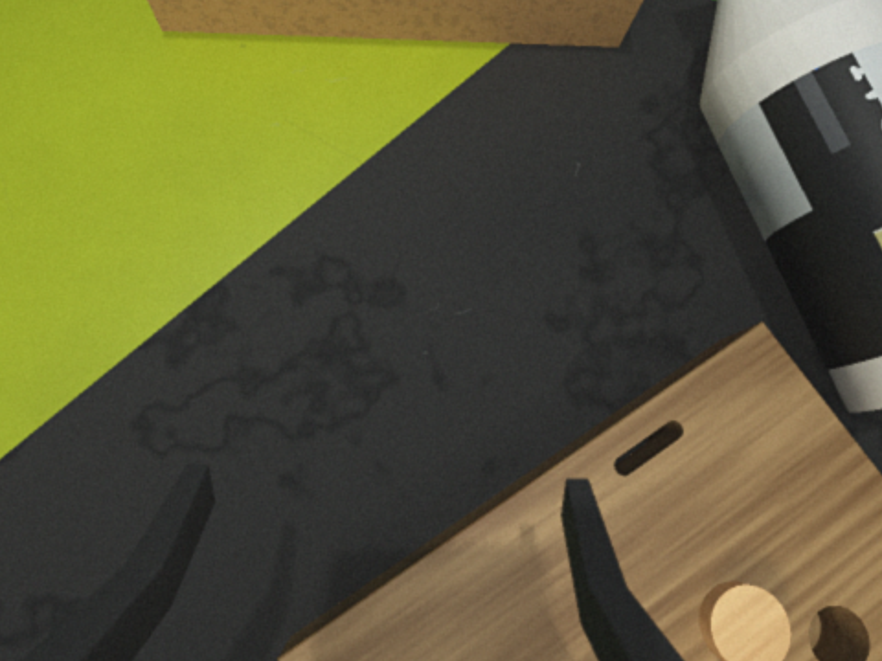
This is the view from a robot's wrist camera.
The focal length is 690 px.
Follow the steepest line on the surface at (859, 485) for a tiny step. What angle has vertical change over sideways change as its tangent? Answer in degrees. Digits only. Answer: 0
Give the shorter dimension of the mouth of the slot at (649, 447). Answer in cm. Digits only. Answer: 0.6
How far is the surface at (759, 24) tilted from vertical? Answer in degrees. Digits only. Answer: 34
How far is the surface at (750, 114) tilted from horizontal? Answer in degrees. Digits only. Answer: 73
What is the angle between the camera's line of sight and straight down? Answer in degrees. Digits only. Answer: 13
